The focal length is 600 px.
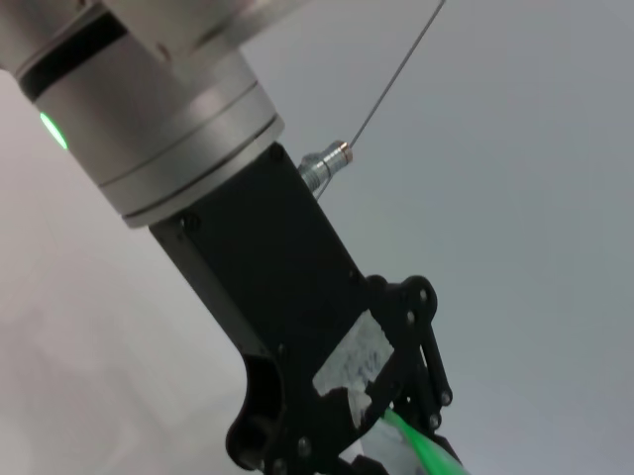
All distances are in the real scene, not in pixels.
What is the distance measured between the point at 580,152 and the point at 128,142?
377 mm

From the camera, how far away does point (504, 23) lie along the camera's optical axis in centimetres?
48.0

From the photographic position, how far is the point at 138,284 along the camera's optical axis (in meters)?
0.459

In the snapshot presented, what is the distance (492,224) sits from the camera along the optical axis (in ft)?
1.557

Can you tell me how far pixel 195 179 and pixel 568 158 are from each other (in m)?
0.366

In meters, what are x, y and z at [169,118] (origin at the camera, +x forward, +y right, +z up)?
(0.137, -0.035, 0.027)

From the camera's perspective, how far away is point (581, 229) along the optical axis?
0.430 m

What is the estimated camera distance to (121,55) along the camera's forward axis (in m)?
0.131

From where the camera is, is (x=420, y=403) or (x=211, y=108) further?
(x=420, y=403)

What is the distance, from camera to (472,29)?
49.9 centimetres

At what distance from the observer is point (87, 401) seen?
0.344 m

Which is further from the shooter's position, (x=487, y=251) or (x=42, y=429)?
(x=487, y=251)

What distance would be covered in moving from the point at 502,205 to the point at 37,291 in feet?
1.114

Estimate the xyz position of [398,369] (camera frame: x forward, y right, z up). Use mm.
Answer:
(189, 24, -41)

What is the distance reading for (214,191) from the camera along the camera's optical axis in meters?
0.146

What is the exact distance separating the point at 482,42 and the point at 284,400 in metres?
0.412

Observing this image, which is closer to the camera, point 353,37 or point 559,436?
point 559,436

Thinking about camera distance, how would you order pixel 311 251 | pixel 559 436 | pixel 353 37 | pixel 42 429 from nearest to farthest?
pixel 311 251, pixel 42 429, pixel 559 436, pixel 353 37

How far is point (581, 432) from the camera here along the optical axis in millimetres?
418

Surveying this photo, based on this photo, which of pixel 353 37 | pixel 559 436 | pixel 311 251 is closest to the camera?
pixel 311 251

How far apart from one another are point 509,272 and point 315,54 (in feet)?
0.975

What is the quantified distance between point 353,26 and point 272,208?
0.467 meters

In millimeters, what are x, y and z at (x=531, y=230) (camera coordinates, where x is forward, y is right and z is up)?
(454, 156, 7)
